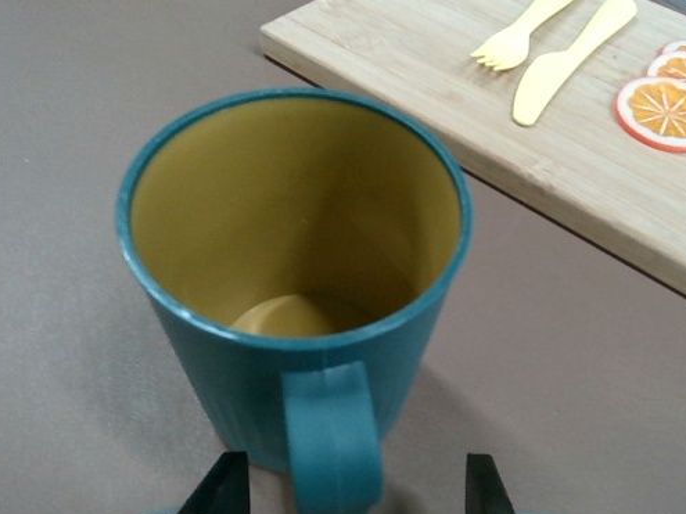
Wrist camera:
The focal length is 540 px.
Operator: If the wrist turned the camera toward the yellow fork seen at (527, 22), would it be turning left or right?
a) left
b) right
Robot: b) right
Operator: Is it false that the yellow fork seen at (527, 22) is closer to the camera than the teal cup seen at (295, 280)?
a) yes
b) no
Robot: a) yes
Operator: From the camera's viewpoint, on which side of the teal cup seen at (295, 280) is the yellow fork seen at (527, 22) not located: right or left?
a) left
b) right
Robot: a) left
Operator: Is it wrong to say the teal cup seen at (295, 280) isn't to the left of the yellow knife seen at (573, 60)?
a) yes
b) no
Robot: a) yes
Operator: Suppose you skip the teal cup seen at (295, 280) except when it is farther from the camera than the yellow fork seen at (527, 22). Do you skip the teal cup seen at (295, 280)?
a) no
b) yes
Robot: b) yes
